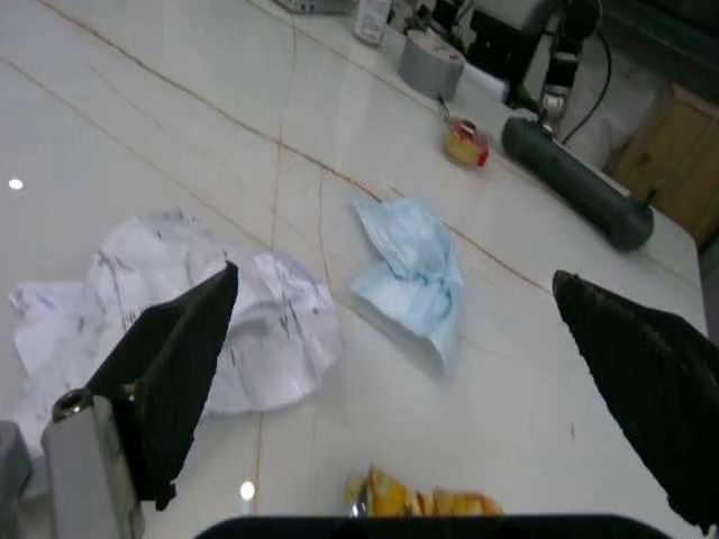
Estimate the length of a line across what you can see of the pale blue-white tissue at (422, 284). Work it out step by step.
Actual span ≈ 8.8 cm
Edge pixels: (354, 282), (463, 286)
Apparent span = √((463 - 354)² + (286 - 282)²) = 109 px
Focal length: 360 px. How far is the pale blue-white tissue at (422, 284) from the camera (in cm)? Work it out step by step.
Distance from the camera = focal length · actual span / apparent span = 360 · 8.8 / 109 = 29.1 cm
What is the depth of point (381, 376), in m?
0.233
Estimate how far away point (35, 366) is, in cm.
17.5
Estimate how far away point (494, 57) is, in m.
0.772
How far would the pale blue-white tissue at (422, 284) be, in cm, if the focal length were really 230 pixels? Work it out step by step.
Distance from the camera = focal length · actual span / apparent span = 230 · 8.8 / 109 = 18.6 cm
